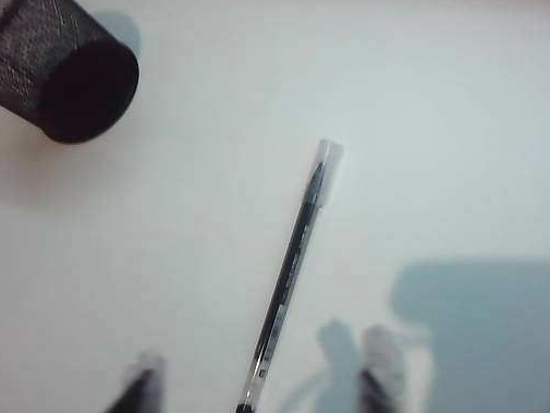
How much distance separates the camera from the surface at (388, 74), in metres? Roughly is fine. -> 0.27 metres or so.
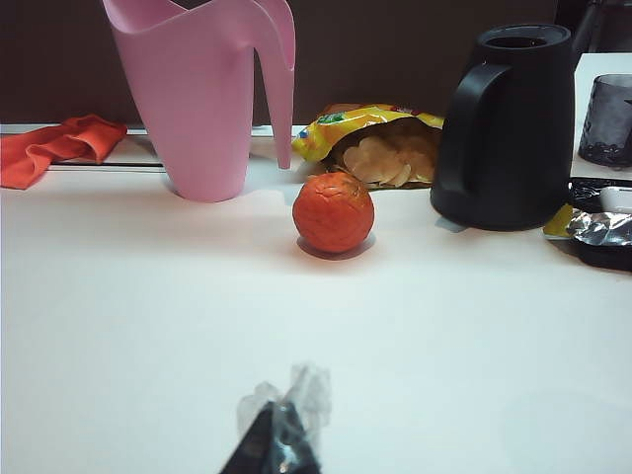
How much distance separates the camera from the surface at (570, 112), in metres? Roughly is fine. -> 0.42 metres or so.
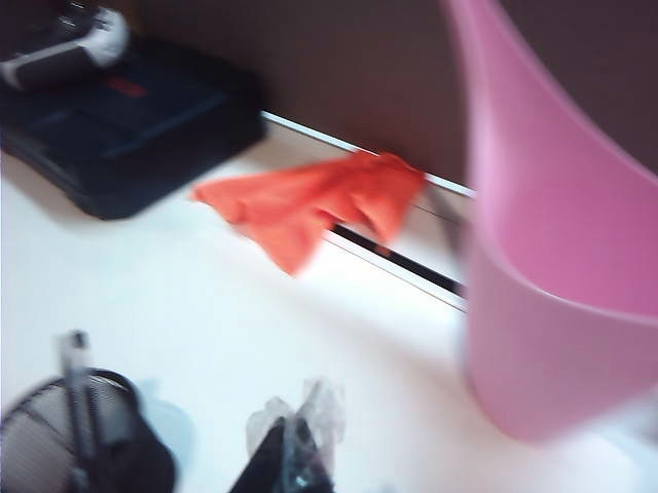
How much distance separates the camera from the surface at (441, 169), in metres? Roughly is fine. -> 0.55 metres or so.
